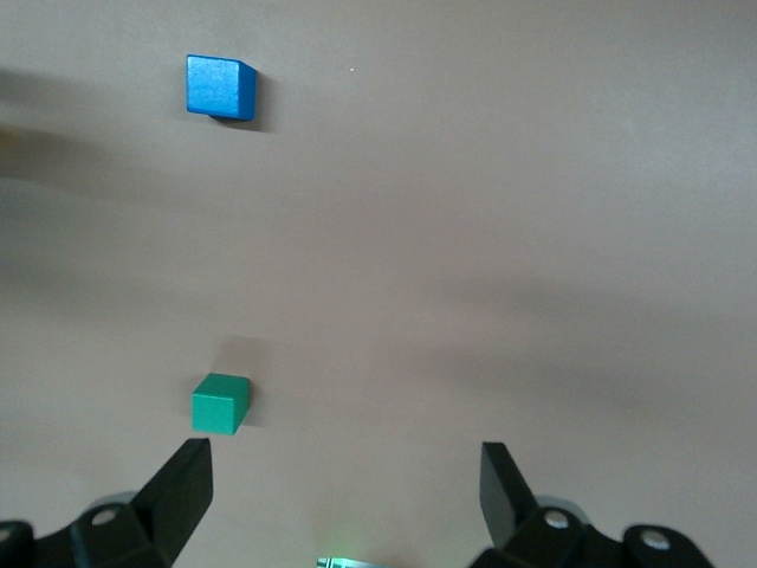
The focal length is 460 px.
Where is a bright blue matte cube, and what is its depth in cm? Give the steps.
Location: (221, 83)
Endpoints: (187, 83), (254, 91)
Size in the image = √((254 − 187)² + (91 − 83)²) = 67 px
Physical size ≈ 6.1 cm
Distance from the camera = focal length × physical size ÷ size in the image = 460 × 6.1 ÷ 67 = 41.9 cm
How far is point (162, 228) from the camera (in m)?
0.502
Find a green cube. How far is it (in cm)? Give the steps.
Location: (221, 395)
Endpoints: (191, 400), (248, 407)
Size in the image = √((248 − 191)² + (407 − 400)²) = 57 px
Physical size ≈ 6.4 cm
Distance from the camera = focal length × physical size ÷ size in the image = 460 × 6.4 ÷ 57 = 51.6 cm
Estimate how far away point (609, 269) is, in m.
0.499
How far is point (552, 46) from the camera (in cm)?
43.9
